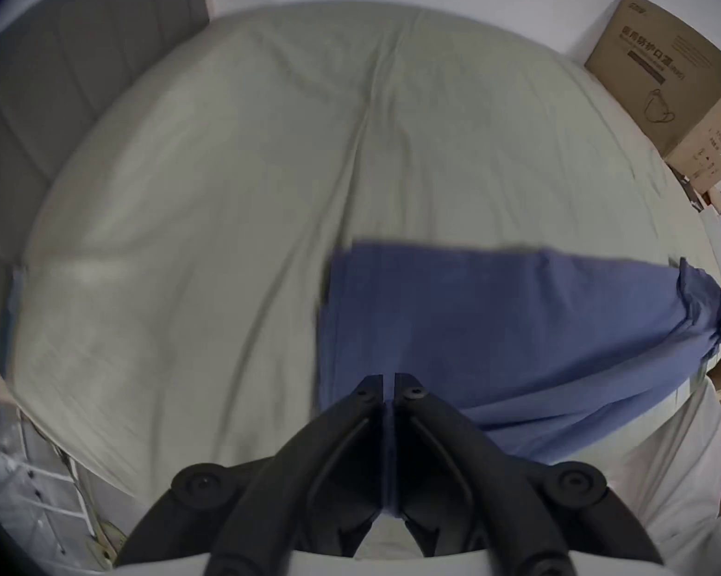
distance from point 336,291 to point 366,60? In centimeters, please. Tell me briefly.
Point 366,60 lies at a distance from point 336,291 of about 37.0 cm.
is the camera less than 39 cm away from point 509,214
yep
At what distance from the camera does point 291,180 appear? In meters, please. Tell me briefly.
From the lens, point 291,180 is about 0.212 m away.
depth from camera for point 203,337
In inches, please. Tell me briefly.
The estimated depth of point 203,337 from the camera is 6.4 in.
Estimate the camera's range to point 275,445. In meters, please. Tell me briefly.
Measured from the camera, point 275,445 is 0.143 m away.
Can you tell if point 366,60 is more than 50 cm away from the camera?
nope
